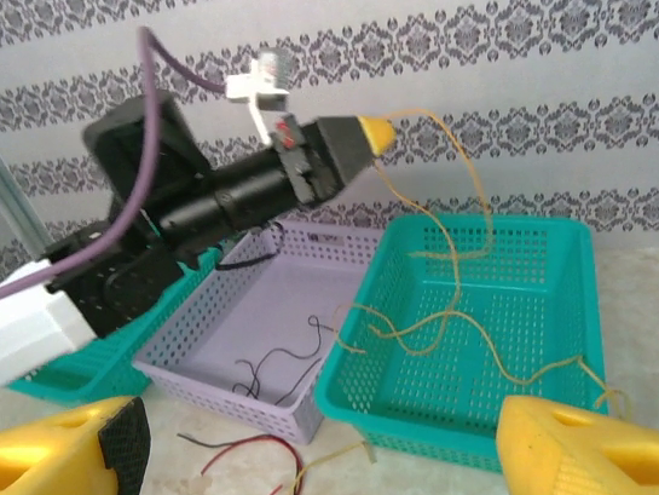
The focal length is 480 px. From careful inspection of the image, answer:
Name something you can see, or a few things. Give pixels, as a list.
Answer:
- purple basket (223, 386)
- yellow cable (452, 308)

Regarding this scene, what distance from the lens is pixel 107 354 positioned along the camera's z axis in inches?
29.41

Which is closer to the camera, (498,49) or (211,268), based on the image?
(498,49)

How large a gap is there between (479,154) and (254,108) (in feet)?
1.33

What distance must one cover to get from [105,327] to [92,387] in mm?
273

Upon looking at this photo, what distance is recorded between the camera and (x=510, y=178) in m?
0.68

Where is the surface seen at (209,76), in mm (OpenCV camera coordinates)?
(-177, -252, 695)

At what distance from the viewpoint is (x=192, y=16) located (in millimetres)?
647

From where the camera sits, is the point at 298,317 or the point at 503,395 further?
the point at 298,317

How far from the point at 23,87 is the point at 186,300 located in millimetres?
473

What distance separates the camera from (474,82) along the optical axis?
0.62 m

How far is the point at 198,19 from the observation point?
0.65 m

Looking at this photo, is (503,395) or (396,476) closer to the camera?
(396,476)

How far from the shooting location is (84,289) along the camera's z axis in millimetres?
315

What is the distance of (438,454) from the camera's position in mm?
486

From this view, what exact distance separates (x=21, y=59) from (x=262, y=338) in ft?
1.95

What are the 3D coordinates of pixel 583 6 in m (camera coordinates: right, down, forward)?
(0.290, -0.274, 0.539)

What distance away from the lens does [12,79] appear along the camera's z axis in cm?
77.3
